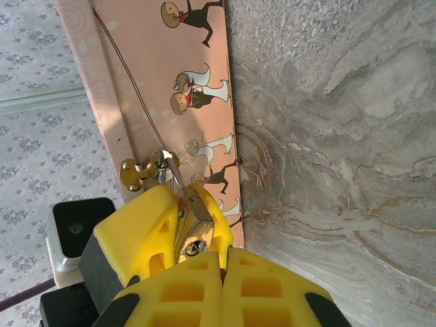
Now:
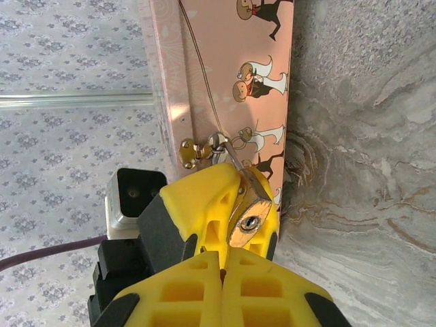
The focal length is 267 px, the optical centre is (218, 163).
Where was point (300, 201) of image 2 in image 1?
[261, 203]
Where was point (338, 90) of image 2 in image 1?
[283, 75]
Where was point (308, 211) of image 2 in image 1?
[271, 214]
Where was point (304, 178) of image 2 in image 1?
[262, 177]
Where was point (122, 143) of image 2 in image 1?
[81, 143]
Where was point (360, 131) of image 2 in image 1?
[313, 126]
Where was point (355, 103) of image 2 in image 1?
[303, 92]
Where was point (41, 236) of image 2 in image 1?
[8, 257]
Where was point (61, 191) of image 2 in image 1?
[22, 206]
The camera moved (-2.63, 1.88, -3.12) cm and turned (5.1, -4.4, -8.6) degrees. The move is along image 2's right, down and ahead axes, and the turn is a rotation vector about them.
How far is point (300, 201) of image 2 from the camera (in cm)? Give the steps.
Same point in image 1: (261, 203)
Lens distortion: small
Without the rotation = (261, 203) rotated by (-5.1, 4.4, 8.6) degrees = (275, 236)
Shift in y = 236 - 201 = 35 px
Pixels from centre = 236 - 163 = 73 px
Depth = (focal length * move down - pixels from centre * move ahead) / shift = (267 * 1.88 - 73 * (-3.12)) / 35 = (501.96 - (-227.76)) / 35 = 729.72 / 35 = 20.8 cm
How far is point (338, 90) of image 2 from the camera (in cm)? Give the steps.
Same point in image 1: (283, 75)
Lens distortion: small
Without the rotation = (283, 75) rotated by (-5.1, 4.4, 8.6) degrees = (314, 111)
Shift in x = 314 - 338 = -24 px
Pixels from centre = 314 - 218 = 96 px
Depth = (focal length * move right - pixels from centre * move ahead) / shift = (267 * (-2.63) - 96 * (-3.12)) / (-24) = (-702.21 - (-299.52)) / (-24) = -402.69 / (-24) = 16.8 cm
